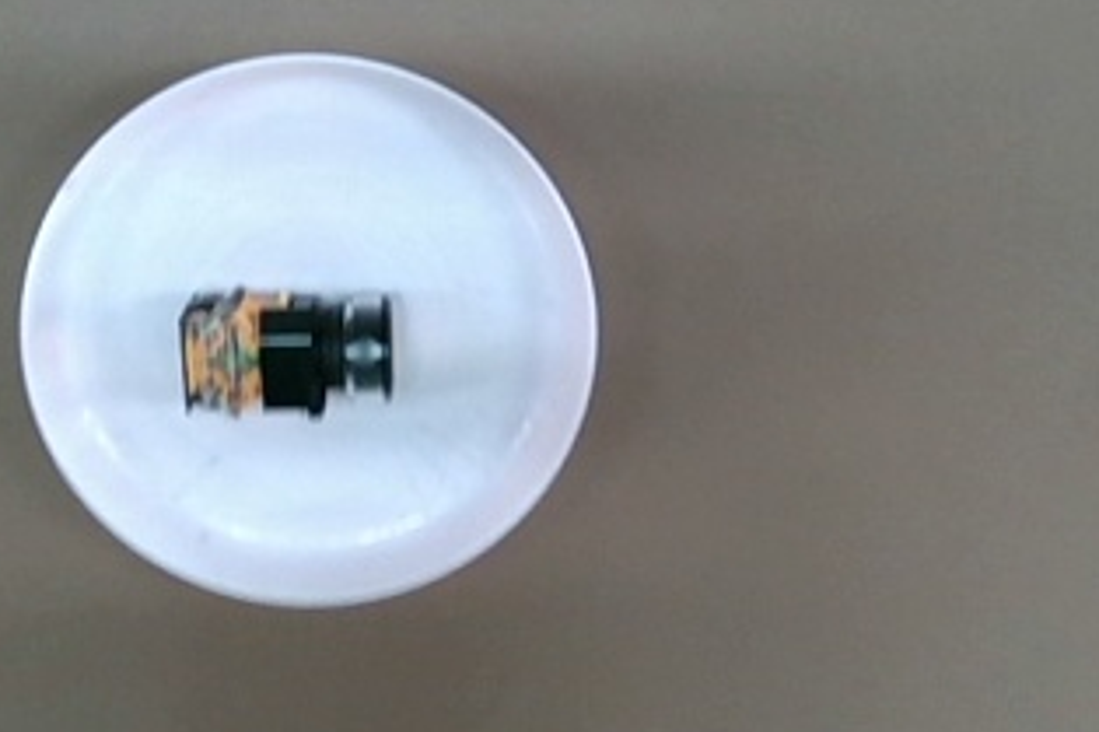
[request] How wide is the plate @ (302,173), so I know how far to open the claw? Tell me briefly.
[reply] I'd put it at 185 mm.
